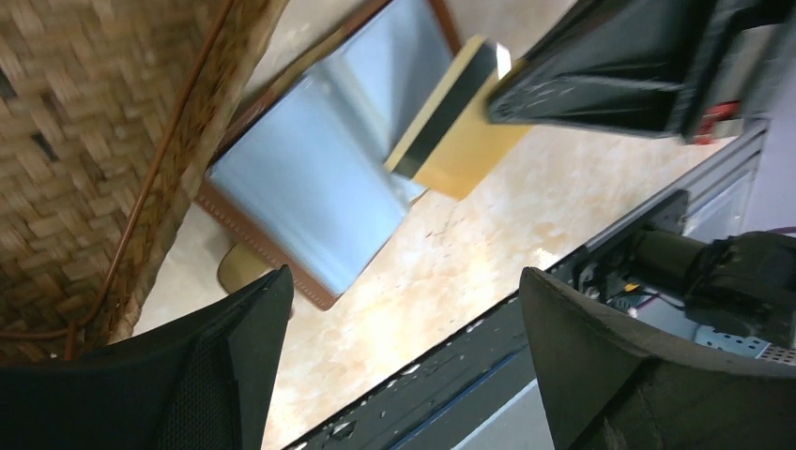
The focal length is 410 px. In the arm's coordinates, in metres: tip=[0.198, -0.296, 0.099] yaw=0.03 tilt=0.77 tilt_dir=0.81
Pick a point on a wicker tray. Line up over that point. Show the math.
Wicker tray: at (125, 70)
Where the gripper would land: (322, 222)
Gap right in the picture ≈ -0.070 m
Gap up in the picture ≈ 0.072 m
Picture right, in the arm's axes = (cos(yaw), sin(yaw)) = (cos(0.03), sin(0.03)) = (1.000, 0.030)
Picture up, in the arm's axes = (-sin(yaw), cos(yaw)) = (-0.030, 1.000)
Move = gap right * picture right + gap up * picture up = -0.070 * (1.000, 0.030) + 0.072 * (-0.030, 1.000) = (-0.072, 0.070) m
Goal = tip + move = (0.198, -0.296) + (-0.072, 0.070) = (0.126, -0.226) m
Length of the move = sqrt((-0.072)^2 + 0.070^2) = 0.100 m
Lined up before moving (within 0.02 m)? 0.100 >= 0.02, so no
